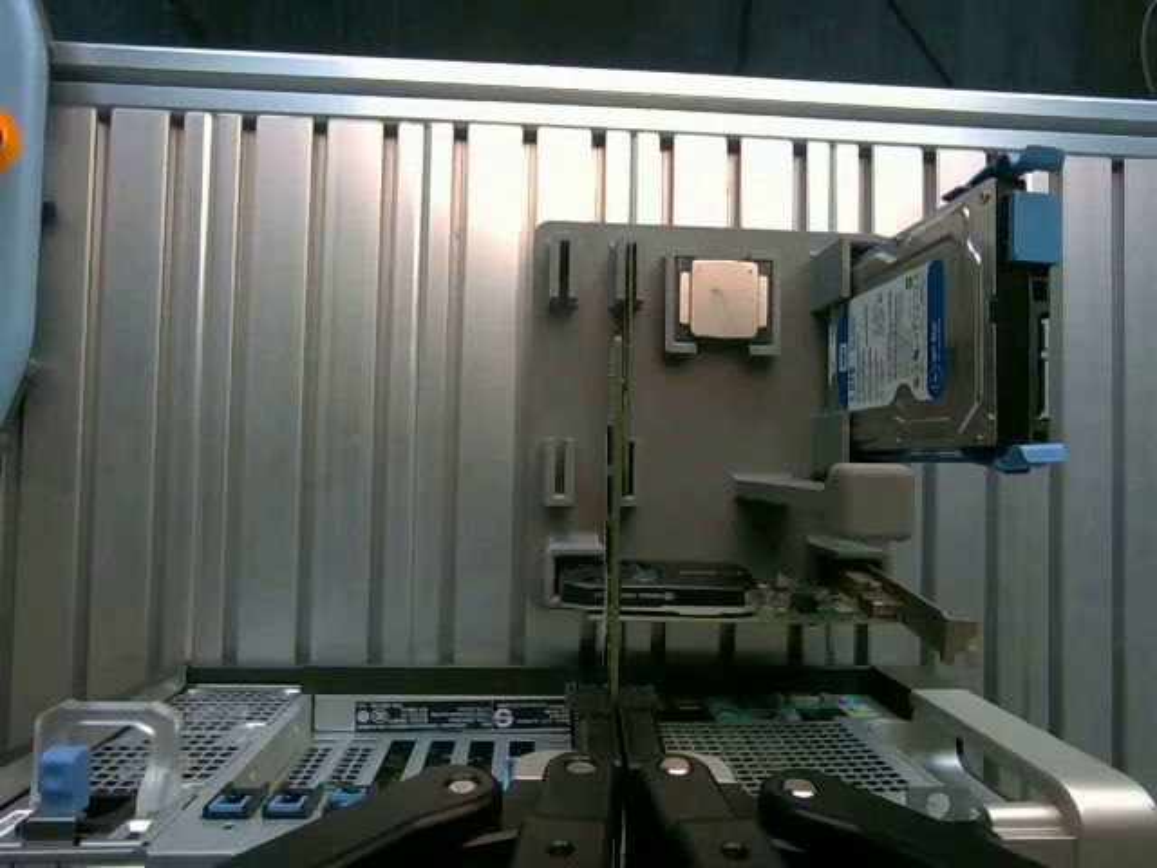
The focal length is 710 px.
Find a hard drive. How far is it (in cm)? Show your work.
Location: (942, 330)
Edge pixels: (935, 452), (949, 203)
Span in pixels = sqrt((949 - 935)^2 + (452 - 203)^2) = 249 px
True span ≈ 10.3 cm
Distance from the camera = focal length * true span / span in pixels = 710 * 10.3 / 249 = 29.4 cm
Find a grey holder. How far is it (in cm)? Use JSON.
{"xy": [150, 718], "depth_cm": 25.7}
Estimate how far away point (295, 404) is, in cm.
39.6
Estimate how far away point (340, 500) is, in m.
0.396
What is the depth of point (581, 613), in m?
0.401
